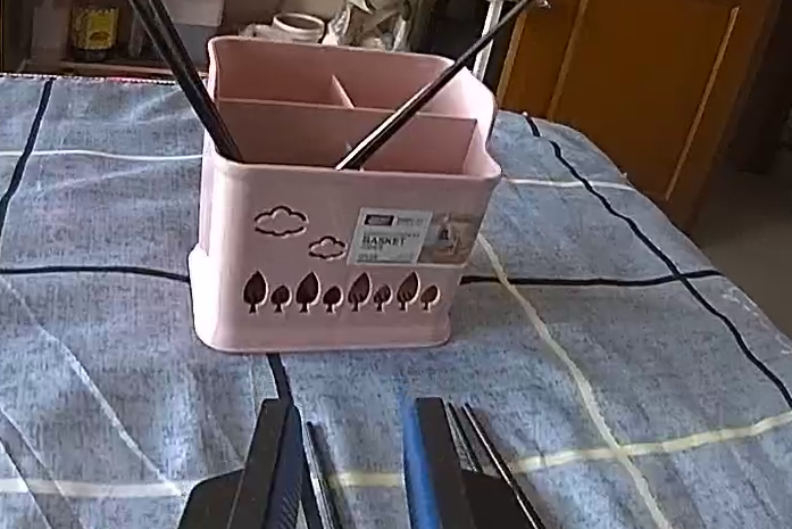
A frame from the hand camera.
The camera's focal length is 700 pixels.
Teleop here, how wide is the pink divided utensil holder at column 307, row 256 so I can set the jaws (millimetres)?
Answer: 145 millimetres
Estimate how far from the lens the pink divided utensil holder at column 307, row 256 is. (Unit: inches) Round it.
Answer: 14 inches
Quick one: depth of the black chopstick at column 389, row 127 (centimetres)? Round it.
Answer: 34 centimetres
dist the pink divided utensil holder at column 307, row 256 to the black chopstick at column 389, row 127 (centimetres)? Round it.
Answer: 8 centimetres
